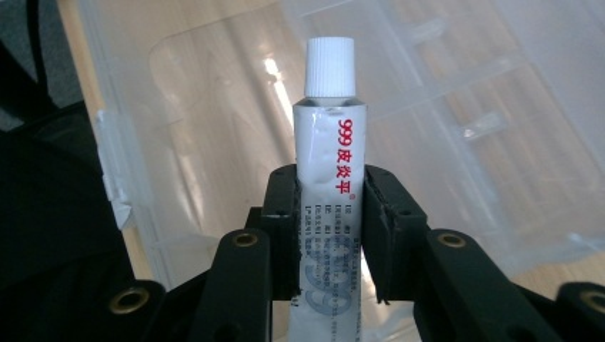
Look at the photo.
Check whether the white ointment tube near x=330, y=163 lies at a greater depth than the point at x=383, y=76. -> No
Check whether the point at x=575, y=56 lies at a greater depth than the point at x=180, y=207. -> Yes
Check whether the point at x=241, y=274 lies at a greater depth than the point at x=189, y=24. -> No
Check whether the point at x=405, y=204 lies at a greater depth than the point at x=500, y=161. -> No
